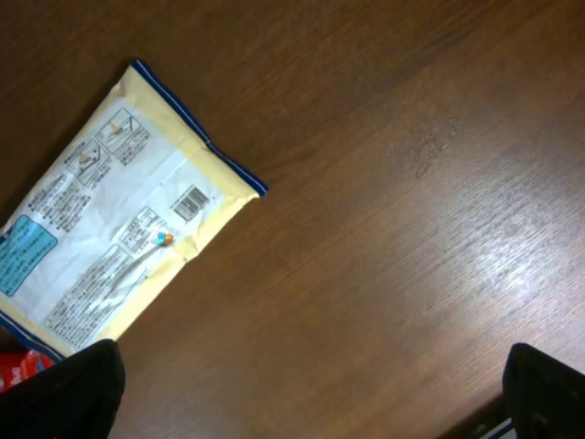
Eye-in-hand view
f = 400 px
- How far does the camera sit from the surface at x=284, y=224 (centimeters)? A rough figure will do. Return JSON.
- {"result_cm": 34}
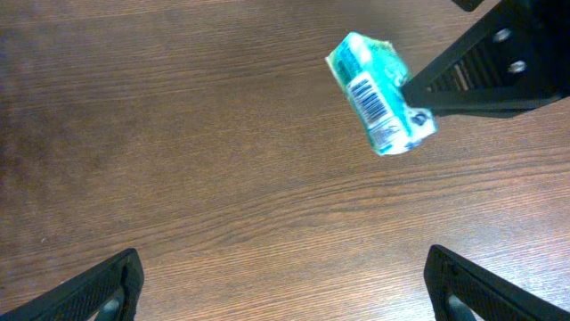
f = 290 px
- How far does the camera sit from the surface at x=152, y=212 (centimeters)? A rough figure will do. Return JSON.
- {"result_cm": 29}
